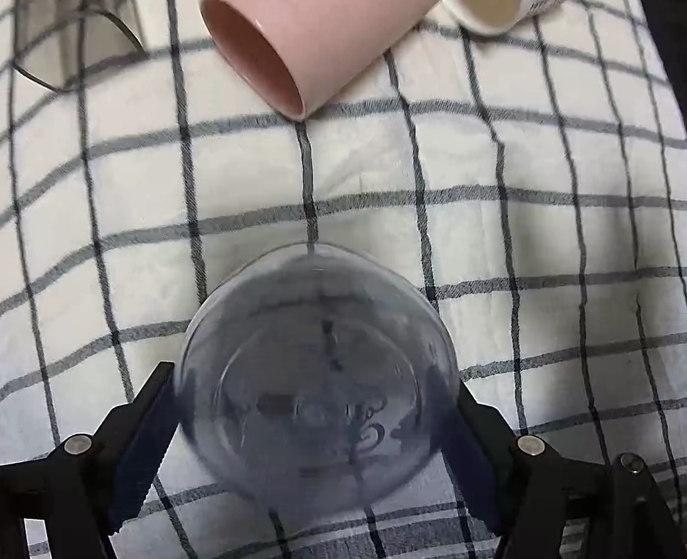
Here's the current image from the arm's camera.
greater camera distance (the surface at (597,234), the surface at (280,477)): The surface at (597,234).
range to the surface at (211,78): 6.8 inches.
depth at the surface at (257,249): 7.5 inches.
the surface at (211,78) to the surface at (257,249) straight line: 3.7 inches.
